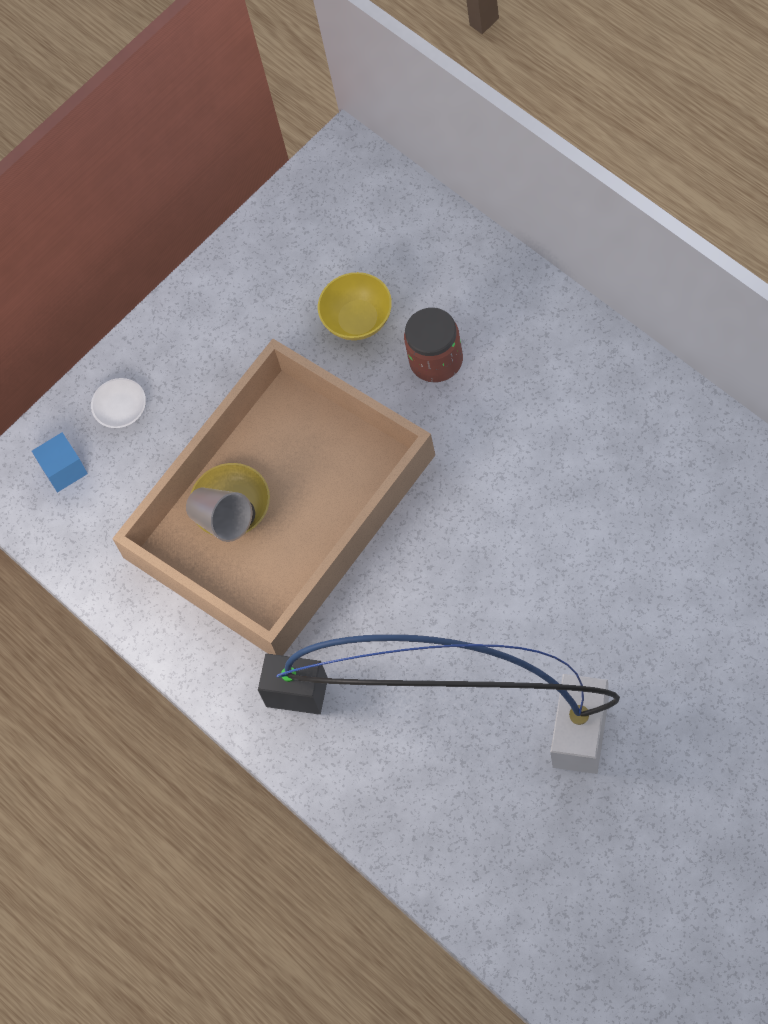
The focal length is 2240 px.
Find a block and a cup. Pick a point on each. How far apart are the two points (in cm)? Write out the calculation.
Block: at (59, 462), depth ≈ 342.6 cm
Cup: at (220, 512), depth ≈ 337.2 cm
Difference in the image plane ≈ 26.1 cm
Depth difference = 342.6 − 337.2 = 5.4 cm
Total distance = √(difference in the image plane² + depth difference²) = √(26.1² + 5.4²) = 26.7 cm
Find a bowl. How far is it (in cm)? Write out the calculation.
Pixel: (354, 306)
Opposite edges: (318, 306), (390, 306)
Size in pixels = 390 − 318 = 72 px
Actual size ≈ 11.3 cm
Depth = focal length × actual size / size in pixels = 2240 × 11.3 / 72 = 351.6 cm
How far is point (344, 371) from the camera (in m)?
3.50
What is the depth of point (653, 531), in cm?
333.0
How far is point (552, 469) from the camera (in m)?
3.39
